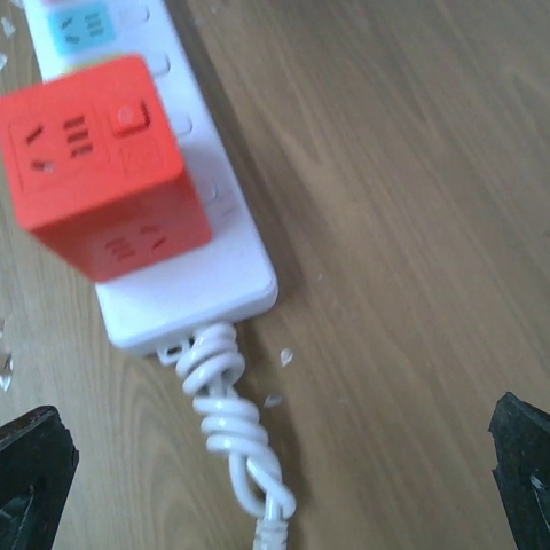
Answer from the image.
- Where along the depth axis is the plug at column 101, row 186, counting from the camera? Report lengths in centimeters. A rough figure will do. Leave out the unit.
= 15
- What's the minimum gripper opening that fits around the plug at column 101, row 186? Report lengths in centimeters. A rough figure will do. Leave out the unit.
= 6
